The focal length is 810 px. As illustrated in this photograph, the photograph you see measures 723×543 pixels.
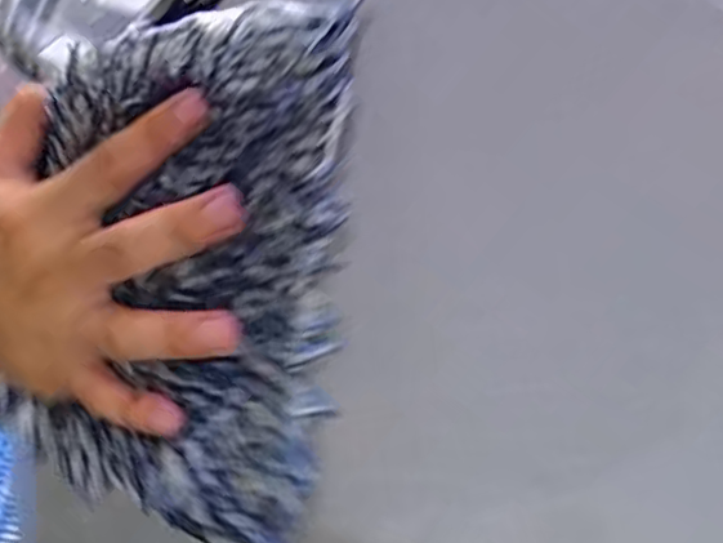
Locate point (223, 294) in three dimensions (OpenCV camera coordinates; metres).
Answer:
(-0.048, 0.008, 0.275)

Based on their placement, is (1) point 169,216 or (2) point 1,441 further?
(2) point 1,441

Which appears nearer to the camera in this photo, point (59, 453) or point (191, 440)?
point (191, 440)

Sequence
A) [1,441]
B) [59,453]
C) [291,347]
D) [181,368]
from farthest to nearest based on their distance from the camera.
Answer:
[1,441] → [59,453] → [181,368] → [291,347]

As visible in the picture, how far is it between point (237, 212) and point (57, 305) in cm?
9.5

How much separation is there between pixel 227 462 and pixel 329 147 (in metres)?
0.11

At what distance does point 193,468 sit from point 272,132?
0.12 meters

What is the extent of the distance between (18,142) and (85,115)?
48mm

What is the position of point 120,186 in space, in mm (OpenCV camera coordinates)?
(-93, -33, 300)

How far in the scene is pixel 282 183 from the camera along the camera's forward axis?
0.25 m

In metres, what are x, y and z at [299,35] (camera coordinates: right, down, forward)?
(-0.020, -0.075, 0.252)

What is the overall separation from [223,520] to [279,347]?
0.06 meters

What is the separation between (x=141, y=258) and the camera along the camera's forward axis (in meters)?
0.29

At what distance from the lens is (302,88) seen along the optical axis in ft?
0.82

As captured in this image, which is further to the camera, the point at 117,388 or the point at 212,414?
the point at 117,388

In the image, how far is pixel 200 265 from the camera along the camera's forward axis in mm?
285

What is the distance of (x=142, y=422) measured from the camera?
29.8 cm

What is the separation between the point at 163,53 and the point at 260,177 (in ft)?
0.23

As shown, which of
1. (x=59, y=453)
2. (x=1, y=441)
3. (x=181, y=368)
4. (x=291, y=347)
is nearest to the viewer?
(x=291, y=347)

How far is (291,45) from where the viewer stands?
0.25 m

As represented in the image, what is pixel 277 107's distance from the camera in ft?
0.82

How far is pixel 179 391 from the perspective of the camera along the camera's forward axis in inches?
11.48

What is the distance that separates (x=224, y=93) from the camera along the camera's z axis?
10.31 inches
